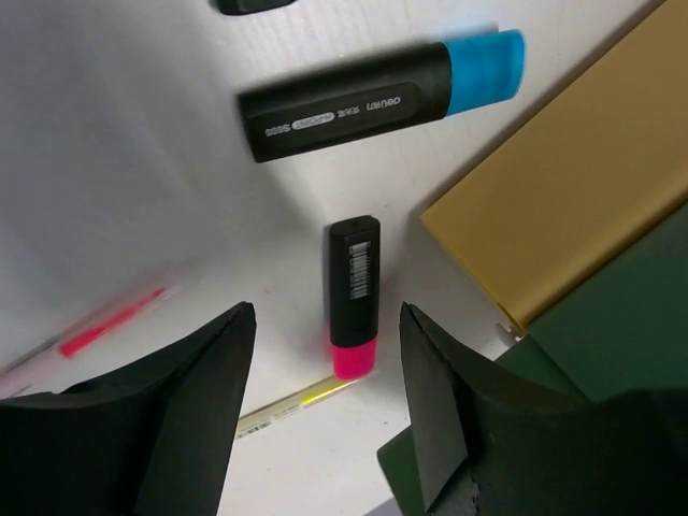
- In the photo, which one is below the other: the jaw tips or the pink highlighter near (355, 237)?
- The jaw tips appear below the pink highlighter near (355, 237) in the photo.
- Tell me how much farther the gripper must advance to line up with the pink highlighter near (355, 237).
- Estimated 4.4 cm.
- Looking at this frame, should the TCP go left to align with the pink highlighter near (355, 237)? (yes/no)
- No
